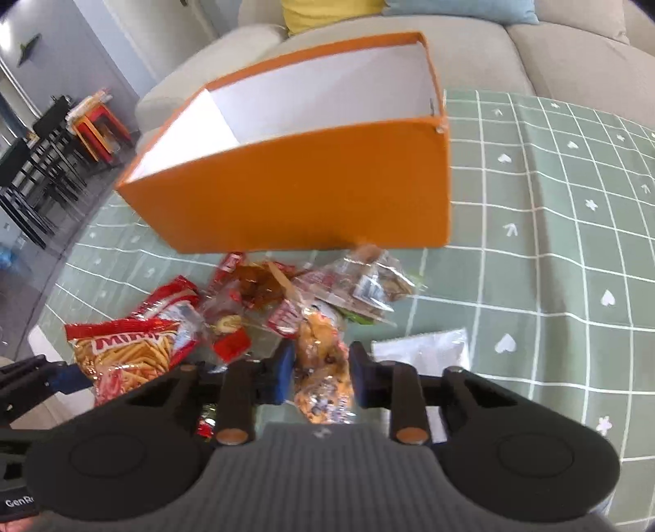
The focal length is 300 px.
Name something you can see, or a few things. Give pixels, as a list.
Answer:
- clear flat packet [425, 351]

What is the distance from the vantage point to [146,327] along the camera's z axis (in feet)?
0.56

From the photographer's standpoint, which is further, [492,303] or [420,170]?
[492,303]

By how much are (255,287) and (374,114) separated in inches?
10.31

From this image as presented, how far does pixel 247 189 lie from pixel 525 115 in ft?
1.12

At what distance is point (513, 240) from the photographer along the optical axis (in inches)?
8.29

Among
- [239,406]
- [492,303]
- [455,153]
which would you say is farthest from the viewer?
[455,153]

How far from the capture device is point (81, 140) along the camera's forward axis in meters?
1.74

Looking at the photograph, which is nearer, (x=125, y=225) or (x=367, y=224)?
(x=367, y=224)

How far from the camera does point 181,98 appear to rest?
2.108 feet

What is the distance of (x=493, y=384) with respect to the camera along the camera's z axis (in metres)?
0.07

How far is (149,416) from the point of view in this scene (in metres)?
0.06

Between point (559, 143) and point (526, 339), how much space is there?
0.800 ft

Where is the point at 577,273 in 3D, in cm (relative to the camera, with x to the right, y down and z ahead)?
(19.4, -0.2, 17.5)

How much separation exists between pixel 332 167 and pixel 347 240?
76 millimetres

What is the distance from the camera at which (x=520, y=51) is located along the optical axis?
0.40m

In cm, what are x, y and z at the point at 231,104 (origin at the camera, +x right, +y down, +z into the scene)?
(-12.7, -23.7, 36.1)

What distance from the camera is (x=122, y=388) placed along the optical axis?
129 millimetres
